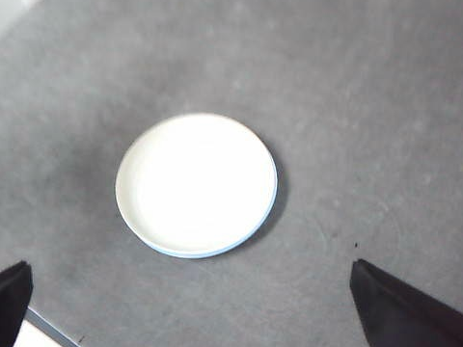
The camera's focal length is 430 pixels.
| remaining end effector advance to the white plate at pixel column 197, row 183 (mm) | 418 |
| the white plate L-R distance from jaws (mm; use signs: + is right) | +8 |
